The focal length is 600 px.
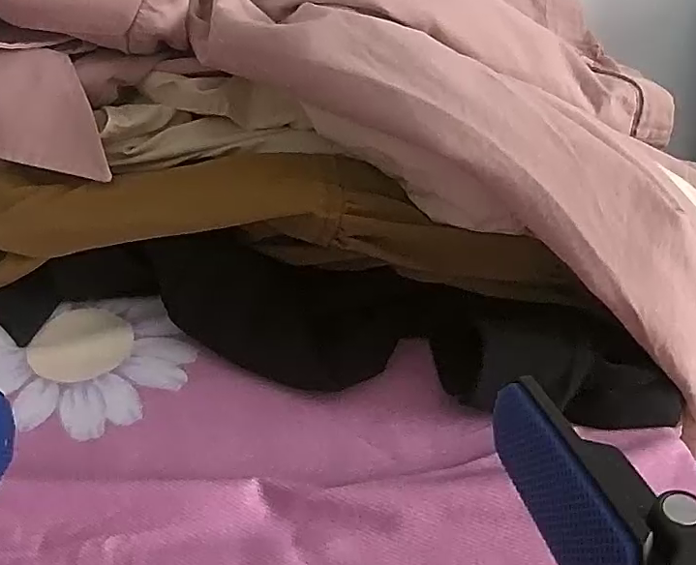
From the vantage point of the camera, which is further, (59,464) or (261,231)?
(261,231)

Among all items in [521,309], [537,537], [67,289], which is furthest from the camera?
[67,289]

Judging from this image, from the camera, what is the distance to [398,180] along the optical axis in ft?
0.884

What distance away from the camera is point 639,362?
9.67 inches

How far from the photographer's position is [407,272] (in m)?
0.282

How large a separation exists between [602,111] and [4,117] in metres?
0.345

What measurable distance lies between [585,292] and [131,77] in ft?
0.866

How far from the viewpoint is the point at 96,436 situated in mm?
253

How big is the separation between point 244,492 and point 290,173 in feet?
0.470

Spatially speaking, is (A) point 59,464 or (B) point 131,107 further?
(B) point 131,107

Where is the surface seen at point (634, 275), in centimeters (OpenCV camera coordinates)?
(11.6, -0.1, 22.3)

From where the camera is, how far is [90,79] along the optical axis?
0.294 metres

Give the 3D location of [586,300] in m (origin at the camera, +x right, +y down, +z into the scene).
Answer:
(0.112, 0.010, 0.265)

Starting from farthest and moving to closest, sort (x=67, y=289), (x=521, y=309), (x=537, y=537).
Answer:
1. (x=67, y=289)
2. (x=521, y=309)
3. (x=537, y=537)

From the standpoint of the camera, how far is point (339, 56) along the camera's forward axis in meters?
0.238

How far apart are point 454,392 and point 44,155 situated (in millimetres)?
243

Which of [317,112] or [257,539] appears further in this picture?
[317,112]

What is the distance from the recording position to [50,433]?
0.825 ft

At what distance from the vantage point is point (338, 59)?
238 mm

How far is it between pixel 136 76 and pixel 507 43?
0.676ft

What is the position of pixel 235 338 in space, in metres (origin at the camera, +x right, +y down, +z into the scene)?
(-0.055, 0.028, 0.291)

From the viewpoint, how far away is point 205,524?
21.4cm
